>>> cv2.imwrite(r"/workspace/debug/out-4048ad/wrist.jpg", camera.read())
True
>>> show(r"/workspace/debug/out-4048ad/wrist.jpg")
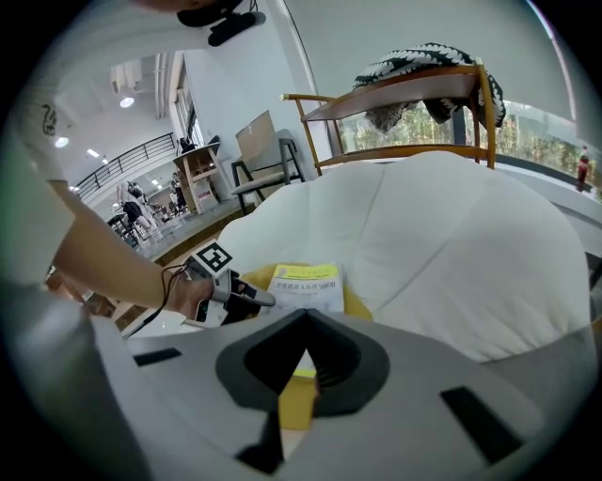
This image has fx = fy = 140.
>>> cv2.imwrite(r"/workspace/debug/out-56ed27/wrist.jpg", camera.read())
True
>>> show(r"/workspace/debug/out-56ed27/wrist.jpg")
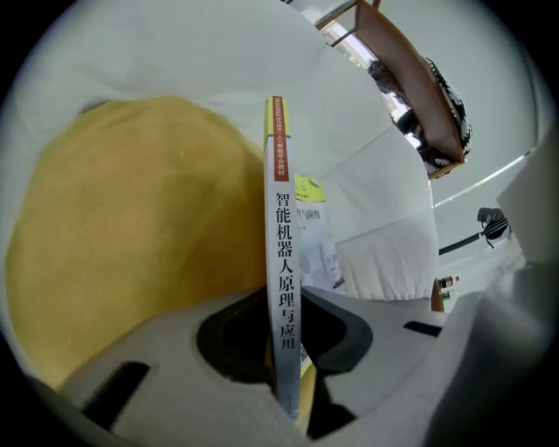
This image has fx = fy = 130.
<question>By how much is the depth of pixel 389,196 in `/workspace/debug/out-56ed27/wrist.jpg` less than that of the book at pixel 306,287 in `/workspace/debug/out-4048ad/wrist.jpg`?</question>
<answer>0.092 meters.</answer>
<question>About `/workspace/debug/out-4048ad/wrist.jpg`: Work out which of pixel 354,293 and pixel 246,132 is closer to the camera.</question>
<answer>Pixel 354,293.</answer>
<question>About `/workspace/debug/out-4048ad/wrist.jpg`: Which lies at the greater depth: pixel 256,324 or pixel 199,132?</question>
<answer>Pixel 199,132.</answer>
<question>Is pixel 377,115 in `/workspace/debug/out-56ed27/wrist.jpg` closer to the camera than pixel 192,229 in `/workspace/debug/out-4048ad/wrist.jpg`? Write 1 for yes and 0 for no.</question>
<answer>1</answer>
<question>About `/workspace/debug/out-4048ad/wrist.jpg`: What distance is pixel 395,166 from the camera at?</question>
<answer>Approx. 0.301 meters.</answer>
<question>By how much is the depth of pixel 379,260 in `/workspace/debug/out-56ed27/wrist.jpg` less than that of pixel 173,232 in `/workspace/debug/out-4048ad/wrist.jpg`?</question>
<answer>0.986 meters.</answer>
